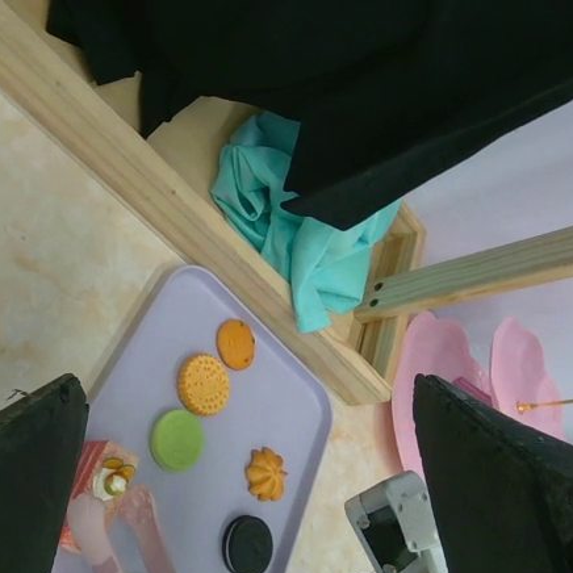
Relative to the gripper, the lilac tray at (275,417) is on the right.
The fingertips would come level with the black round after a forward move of 7.1 centimetres.
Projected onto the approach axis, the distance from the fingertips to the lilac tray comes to 17.7 centimetres.
